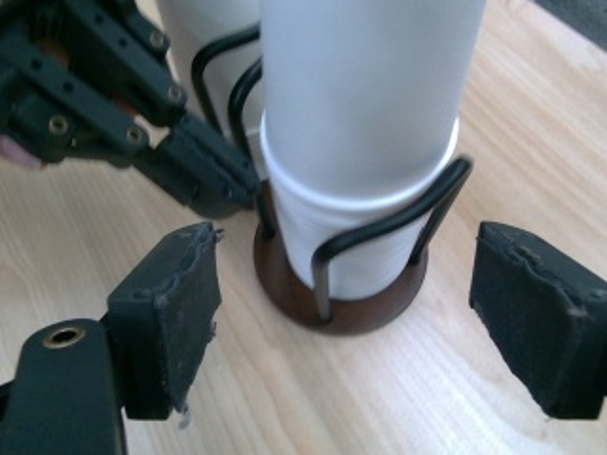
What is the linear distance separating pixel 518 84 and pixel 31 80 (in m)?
0.324

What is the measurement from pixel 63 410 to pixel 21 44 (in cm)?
12.2

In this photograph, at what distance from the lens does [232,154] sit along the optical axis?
16.0 centimetres

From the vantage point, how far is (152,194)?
297mm

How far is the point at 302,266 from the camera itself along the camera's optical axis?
0.741 feet

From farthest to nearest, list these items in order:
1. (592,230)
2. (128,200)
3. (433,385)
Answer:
(128,200), (592,230), (433,385)

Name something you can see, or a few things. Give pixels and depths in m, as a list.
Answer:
- cups (367, 122): 0.119 m

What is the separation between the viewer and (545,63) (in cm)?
32.6

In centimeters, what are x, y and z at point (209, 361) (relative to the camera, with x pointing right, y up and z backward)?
(-5.5, -7.8, -24.2)

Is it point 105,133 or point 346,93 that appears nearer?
point 346,93

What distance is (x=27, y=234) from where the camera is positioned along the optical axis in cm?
29.0

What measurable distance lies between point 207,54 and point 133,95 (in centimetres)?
3.7

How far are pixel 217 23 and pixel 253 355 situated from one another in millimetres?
175

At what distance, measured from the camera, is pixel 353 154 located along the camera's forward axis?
129 mm

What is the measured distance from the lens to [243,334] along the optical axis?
0.247m

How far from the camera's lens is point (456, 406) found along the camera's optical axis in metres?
0.221

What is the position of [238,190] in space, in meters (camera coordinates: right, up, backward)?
(-0.025, 0.014, -0.160)

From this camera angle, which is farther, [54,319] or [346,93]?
[54,319]
